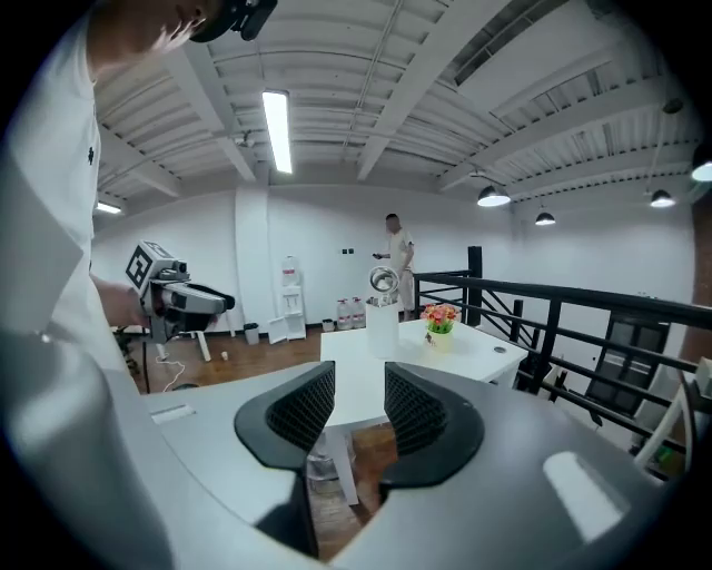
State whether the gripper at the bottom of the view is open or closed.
Open
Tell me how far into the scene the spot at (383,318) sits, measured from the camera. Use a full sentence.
The photo places the spot at (383,318) at a depth of 0.62m.
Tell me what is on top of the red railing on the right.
The railing is black, not red, and nothing is clearly on top of it
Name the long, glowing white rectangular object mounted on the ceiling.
A ceiling light
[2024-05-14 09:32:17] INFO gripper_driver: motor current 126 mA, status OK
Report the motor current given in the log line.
126 mA
